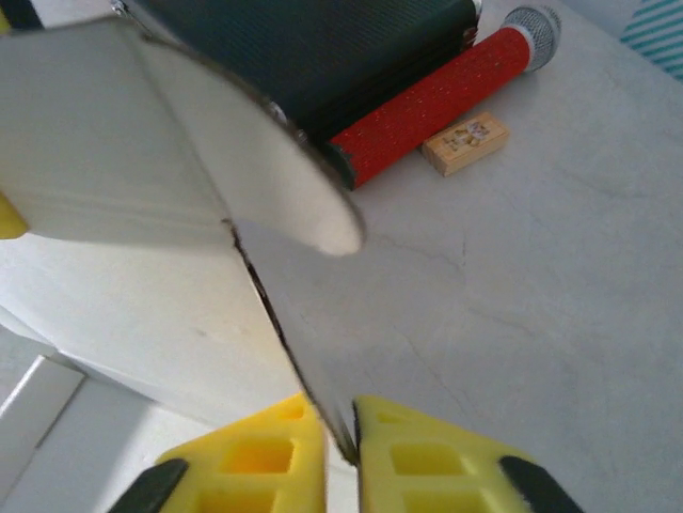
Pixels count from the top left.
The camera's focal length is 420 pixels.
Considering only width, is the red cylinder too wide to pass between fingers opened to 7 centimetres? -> no
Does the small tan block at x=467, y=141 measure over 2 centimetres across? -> yes
